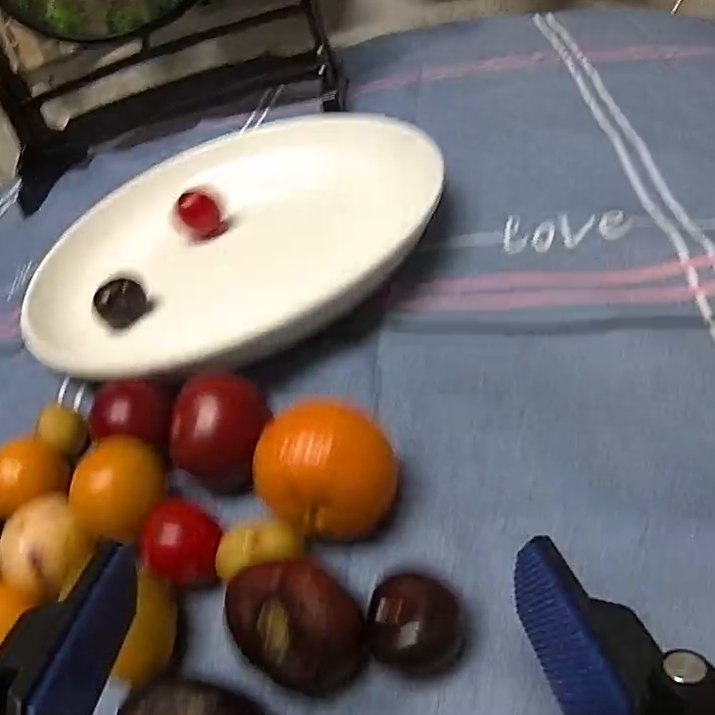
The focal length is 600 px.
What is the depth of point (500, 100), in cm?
41.1
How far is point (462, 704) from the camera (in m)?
0.15
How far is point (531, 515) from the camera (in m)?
0.18
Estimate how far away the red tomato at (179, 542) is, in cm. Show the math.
True size ≈ 2.8 cm
Opposite edges: (174, 583), (185, 499)
Size in pixels = √((185 − 174)² + (583 − 499)²) = 85 px
Distance = focal length × true size ÷ size in pixels = 600 × 2.8 ÷ 85 = 19.8 cm
